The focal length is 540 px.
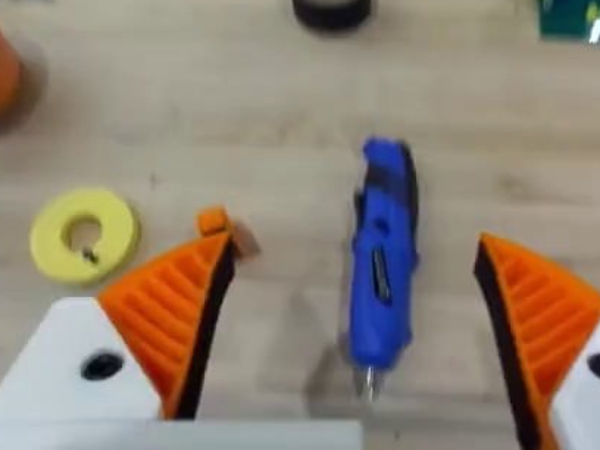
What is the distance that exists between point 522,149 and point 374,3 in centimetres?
22.9

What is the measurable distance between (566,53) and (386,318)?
347 mm

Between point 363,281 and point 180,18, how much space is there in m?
0.365

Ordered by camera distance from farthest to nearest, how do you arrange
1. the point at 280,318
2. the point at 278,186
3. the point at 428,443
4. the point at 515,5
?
the point at 515,5 > the point at 278,186 > the point at 280,318 > the point at 428,443

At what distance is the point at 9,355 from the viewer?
468 millimetres

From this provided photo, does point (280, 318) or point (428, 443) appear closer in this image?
point (428, 443)

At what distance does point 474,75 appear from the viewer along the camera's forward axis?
1.739 ft

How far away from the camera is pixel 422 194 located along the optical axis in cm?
48.6

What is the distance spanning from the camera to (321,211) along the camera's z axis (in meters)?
0.489

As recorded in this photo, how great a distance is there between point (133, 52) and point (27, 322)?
288mm

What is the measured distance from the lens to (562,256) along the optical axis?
45.3cm

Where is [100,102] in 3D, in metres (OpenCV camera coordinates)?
(-0.199, -0.124, 0.554)

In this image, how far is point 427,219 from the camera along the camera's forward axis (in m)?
0.477

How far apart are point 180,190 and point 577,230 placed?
1.186 ft

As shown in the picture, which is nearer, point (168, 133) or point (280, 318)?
point (280, 318)

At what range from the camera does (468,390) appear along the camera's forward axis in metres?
0.424

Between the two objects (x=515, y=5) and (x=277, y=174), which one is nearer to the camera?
(x=277, y=174)

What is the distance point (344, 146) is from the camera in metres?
0.512

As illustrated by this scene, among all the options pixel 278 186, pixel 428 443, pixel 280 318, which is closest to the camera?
pixel 428 443

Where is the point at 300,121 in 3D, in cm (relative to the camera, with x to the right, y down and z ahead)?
(0.1, -10.2, 52.6)

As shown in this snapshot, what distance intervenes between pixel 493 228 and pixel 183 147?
0.300 m

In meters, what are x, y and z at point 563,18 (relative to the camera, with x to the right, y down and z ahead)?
(0.279, -0.219, 0.544)

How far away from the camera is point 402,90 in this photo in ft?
1.739
